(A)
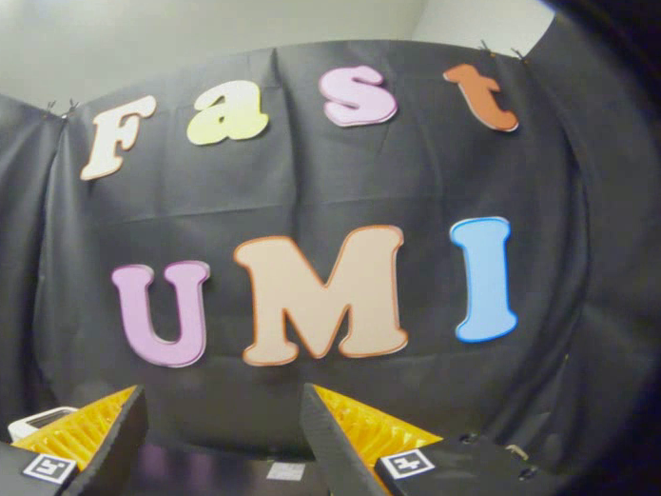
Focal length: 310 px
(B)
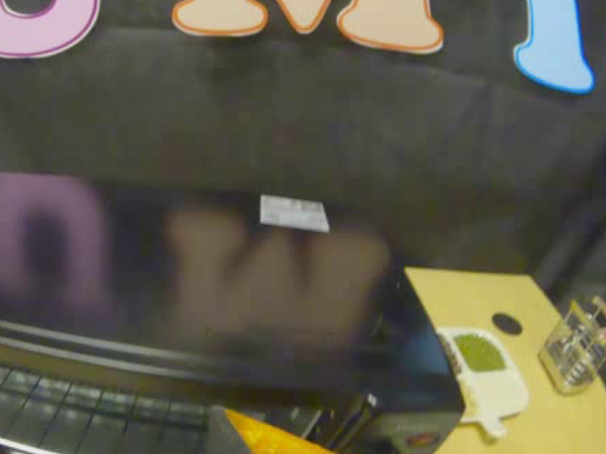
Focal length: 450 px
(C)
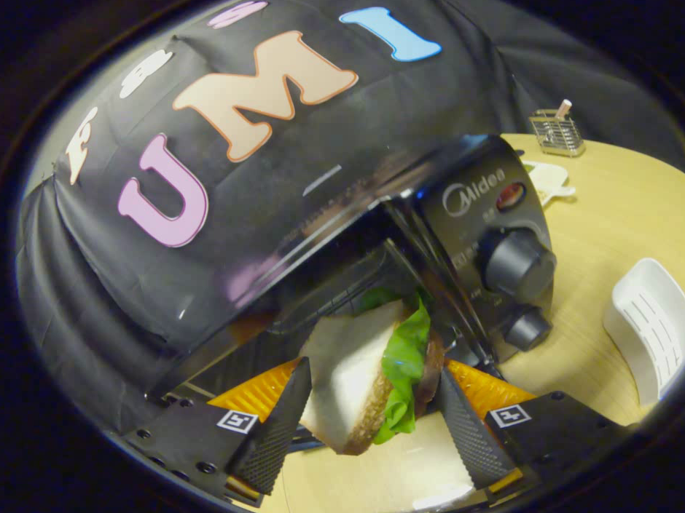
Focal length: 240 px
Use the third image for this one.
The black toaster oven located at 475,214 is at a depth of 8.1 centimeters.
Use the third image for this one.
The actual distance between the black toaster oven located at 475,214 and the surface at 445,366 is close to 9.9 centimeters.
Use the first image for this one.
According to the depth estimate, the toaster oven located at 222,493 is 37.6 centimeters from the camera.
